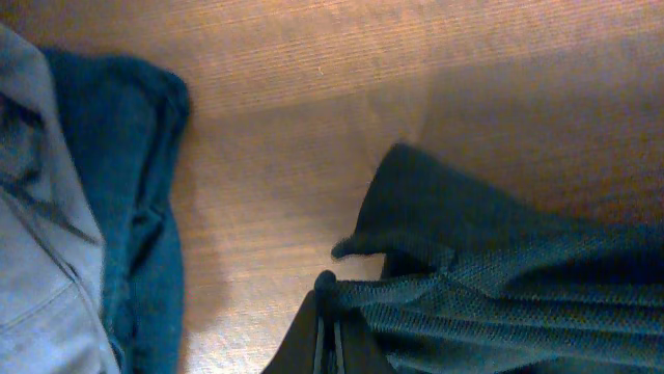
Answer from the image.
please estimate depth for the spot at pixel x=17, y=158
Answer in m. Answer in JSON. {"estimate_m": 0.148}
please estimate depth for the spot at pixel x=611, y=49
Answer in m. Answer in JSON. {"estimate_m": 0.189}
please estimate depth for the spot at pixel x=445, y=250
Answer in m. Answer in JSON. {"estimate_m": 0.101}
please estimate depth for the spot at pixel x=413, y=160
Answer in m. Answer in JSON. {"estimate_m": 0.196}
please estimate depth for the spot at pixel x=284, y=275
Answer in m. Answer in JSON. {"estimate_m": 0.210}
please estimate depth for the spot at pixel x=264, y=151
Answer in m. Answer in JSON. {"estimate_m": 0.206}
